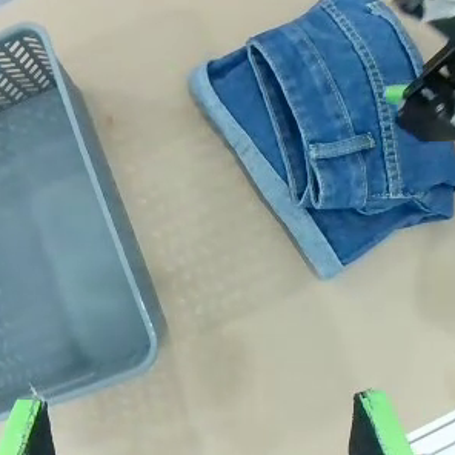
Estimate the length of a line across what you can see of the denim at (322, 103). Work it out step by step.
True size ~ 21.0 cm
Endpoints: (280, 28), (394, 230)
Size in the image = sqrt((394 - 280)**2 + (230 - 28)**2) = 232 px
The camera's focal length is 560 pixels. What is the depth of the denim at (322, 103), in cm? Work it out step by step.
Depth = focal length * true size / size in the image = 560 * 21.0 / 232 = 50.7 cm
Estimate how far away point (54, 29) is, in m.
0.568
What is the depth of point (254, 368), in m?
0.518
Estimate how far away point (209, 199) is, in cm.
53.5
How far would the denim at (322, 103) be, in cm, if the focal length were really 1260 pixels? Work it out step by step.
Depth = focal length * true size / size in the image = 1260 * 21.0 / 232 = 114.1 cm
